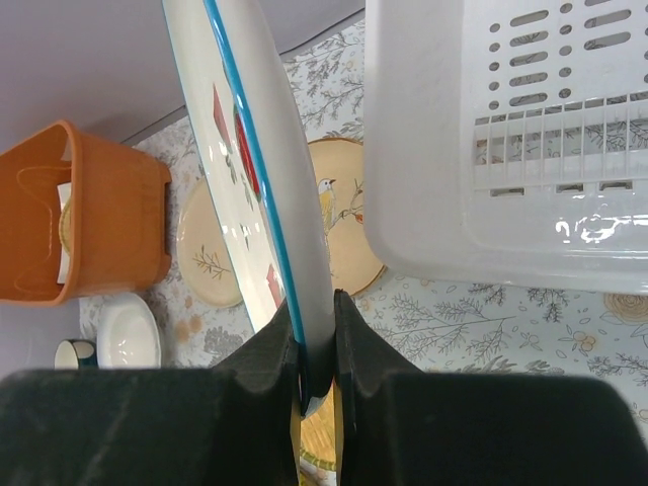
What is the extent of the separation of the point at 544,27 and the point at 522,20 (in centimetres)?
2.1

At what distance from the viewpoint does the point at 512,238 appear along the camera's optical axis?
0.361 metres

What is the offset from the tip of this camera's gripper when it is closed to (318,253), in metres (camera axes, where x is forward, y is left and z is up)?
(-0.053, 0.000, 0.018)

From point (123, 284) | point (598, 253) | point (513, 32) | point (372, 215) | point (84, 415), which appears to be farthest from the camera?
point (123, 284)

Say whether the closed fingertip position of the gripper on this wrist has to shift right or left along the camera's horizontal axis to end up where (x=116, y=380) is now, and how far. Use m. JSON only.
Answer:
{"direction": "left", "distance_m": 0.016}

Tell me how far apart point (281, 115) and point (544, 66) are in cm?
34.6

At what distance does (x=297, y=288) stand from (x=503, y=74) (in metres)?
0.355

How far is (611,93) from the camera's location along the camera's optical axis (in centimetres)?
31.5

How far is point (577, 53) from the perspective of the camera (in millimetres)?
328

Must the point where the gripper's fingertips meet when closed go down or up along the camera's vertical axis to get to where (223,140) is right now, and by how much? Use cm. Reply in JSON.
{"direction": "up", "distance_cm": 8.1}

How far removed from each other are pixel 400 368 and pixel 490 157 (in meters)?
0.332

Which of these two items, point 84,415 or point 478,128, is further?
point 478,128

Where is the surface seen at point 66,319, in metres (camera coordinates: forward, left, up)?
(0.892, 0.584, -0.163)

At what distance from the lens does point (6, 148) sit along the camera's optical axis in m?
0.769

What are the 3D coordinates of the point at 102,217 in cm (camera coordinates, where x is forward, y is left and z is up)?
(57.8, 32.5, 4.4)

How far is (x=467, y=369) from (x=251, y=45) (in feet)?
1.271

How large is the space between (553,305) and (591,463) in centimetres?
37.6

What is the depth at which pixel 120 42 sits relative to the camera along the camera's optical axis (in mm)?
511

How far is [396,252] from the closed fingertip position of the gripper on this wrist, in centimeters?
12.7

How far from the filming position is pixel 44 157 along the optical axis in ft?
2.468

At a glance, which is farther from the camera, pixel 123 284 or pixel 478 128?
pixel 123 284

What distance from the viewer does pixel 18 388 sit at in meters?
0.033

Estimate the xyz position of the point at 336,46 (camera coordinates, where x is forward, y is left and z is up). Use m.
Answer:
(0.506, -0.016, 0.258)

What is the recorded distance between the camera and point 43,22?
463 mm

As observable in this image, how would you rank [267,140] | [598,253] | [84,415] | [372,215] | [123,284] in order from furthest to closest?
[123,284] > [598,253] > [372,215] > [267,140] > [84,415]

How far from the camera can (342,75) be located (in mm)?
498

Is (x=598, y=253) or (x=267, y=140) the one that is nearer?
(x=267, y=140)
